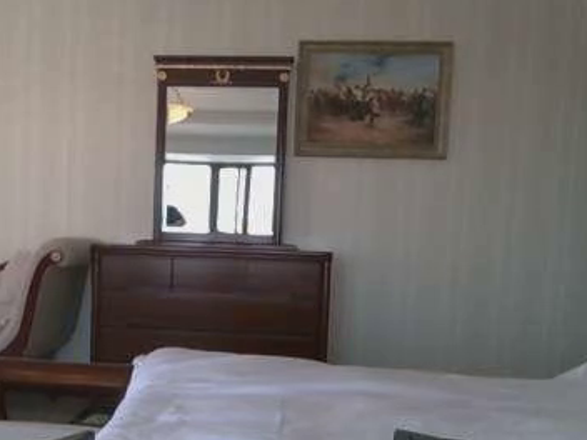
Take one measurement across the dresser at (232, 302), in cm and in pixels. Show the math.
Real size ≈ 112.7 cm
Opposite edges: (94, 302), (329, 302)
Apparent size = 329 - 94 = 235 px
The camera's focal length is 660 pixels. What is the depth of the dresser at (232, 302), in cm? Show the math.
Distance from the camera = focal length × real size / apparent size = 660 × 112.7 / 235 = 316.5 cm
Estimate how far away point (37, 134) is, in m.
3.639
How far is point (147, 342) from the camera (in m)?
3.172
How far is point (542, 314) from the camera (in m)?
3.480
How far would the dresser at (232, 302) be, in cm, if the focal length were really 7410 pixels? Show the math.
Distance from the camera = focal length × real size / apparent size = 7410 × 112.7 / 235 = 3553.6 cm
